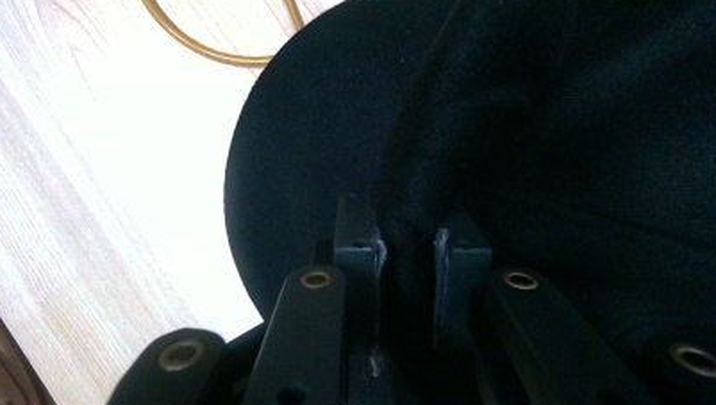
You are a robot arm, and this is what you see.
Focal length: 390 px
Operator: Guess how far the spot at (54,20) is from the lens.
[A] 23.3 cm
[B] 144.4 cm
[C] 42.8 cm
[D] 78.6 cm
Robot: [A] 23.3 cm
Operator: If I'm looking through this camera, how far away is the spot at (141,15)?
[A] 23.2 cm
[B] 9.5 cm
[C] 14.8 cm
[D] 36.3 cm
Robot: [A] 23.2 cm
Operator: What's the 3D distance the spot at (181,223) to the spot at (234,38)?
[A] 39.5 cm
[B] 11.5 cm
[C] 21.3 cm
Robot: [B] 11.5 cm
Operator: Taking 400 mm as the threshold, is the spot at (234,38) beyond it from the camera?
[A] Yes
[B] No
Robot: [B] No
